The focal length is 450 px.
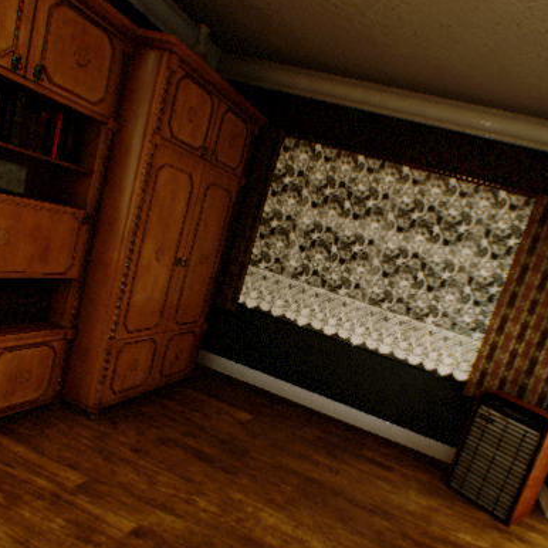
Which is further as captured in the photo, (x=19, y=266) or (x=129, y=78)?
(x=129, y=78)

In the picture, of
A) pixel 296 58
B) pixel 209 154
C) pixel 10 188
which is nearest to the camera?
pixel 10 188

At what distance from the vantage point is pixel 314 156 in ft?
15.7

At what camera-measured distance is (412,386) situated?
4.31m

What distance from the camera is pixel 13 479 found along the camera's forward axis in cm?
245

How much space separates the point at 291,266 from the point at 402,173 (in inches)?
57.3

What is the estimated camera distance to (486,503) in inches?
132

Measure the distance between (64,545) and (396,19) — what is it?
11.9 ft

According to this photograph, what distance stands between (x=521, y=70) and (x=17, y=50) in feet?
10.1

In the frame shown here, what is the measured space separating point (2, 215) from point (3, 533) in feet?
5.28

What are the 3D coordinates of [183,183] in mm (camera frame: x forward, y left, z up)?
(3580, 651, 637)

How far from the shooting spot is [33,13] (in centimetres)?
254

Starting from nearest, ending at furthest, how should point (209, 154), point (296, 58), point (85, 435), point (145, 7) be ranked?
point (85, 435) → point (209, 154) → point (145, 7) → point (296, 58)

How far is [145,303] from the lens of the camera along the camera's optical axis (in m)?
3.53

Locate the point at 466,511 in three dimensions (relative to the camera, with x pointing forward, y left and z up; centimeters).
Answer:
(327, -153, -189)

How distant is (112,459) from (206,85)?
2.65 meters

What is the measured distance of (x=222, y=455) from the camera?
3.24 metres

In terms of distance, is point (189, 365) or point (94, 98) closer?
point (94, 98)

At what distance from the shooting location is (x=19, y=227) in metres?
2.74

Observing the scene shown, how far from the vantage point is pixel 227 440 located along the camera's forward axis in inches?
137

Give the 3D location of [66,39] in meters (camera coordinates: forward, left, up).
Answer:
(2.74, 1.09, 1.23)

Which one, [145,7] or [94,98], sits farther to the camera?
[145,7]

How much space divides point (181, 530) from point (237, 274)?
2.91 metres
